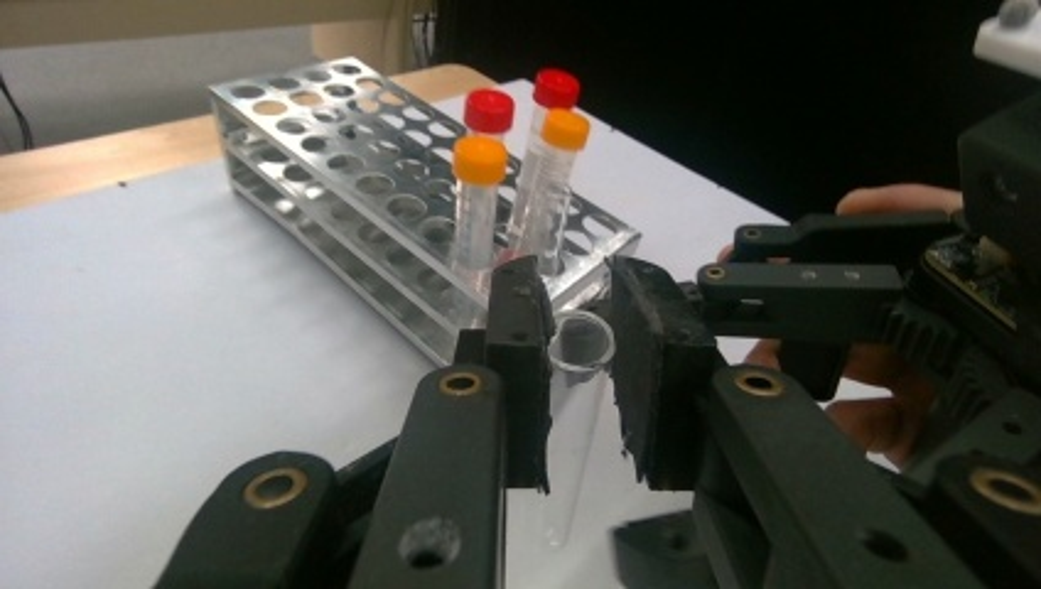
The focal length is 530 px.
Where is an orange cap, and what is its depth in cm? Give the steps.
Position in the image: (479, 153)
Opposite edges: (455, 159), (506, 159)
Apparent size = 506 - 455 = 51 px
Actual size: about 1.9 cm
Depth = focal length * actual size / apparent size = 530 * 1.9 / 51 = 19.7 cm
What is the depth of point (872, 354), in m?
0.16
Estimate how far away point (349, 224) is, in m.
0.28
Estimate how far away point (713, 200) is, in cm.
46.9
